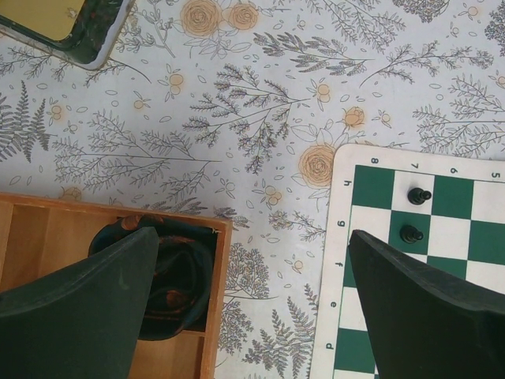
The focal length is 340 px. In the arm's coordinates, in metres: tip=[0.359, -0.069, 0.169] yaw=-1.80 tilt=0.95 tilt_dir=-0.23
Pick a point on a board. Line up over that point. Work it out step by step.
Board: at (503, 220)
Spot straight below the gripper: (255, 227)
Error right in the picture ≈ 0.226 m
Error up in the picture ≈ 0.007 m
Picture right, in the arm's axes = (cos(yaw), sin(yaw)) = (cos(-1.80), sin(-1.80)) = (-0.227, -0.974)
Picture up, in the arm's axes = (-sin(yaw), cos(yaw)) = (0.974, -0.227)
Move = error right * picture right + error up * picture up = 0.226 * (-0.227, -0.974) + 0.007 * (0.974, -0.227) = (-0.044, -0.222) m
Goal = tip + move = (0.359, -0.069) + (-0.044, -0.222) = (0.315, -0.291) m
Distance to move = sqrt((-0.044)^2 + (-0.222)^2) = 0.226 m
Lined up before the move (within 0.02 m)? 0.226 >= 0.02, so no
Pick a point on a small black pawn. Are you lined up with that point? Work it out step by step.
Small black pawn: at (412, 236)
Spot straight below the gripper: (255, 227)
Error right in the picture ≈ 0.139 m
Error up in the picture ≈ -0.007 m
Picture right, in the arm's axes = (cos(yaw), sin(yaw)) = (cos(-1.80), sin(-1.80)) = (-0.227, -0.974)
Picture up, in the arm's axes = (-sin(yaw), cos(yaw)) = (0.974, -0.227)
Move = error right * picture right + error up * picture up = 0.139 * (-0.227, -0.974) + (-0.007) * (0.974, -0.227) = (-0.038, -0.134) m
Goal = tip + move = (0.359, -0.069) + (-0.038, -0.134) = (0.321, -0.203) m
Distance to move = sqrt((-0.038)^2 + (-0.134)^2) = 0.139 m
Lined up (within 0.02 m)? 0.139 >= 0.02, so no
